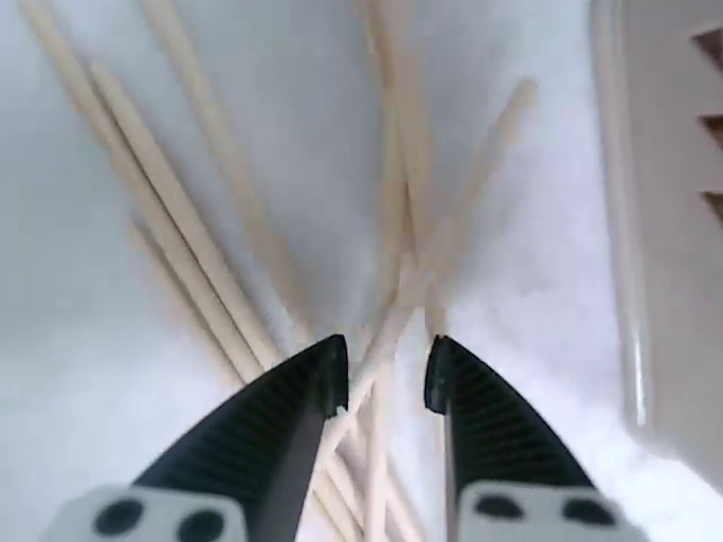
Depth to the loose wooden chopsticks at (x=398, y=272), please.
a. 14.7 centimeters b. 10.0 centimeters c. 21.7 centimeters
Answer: a.
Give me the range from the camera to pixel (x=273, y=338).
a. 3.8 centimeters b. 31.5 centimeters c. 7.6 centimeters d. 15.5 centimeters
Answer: d.
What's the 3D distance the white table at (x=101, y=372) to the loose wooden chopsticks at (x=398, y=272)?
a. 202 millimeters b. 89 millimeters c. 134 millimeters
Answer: b.
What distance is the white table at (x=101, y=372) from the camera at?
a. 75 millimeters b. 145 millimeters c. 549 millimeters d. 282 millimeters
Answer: b.
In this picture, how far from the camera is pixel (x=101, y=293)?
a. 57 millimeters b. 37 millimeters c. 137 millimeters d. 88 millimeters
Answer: c.
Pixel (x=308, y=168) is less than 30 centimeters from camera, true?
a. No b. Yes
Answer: b.
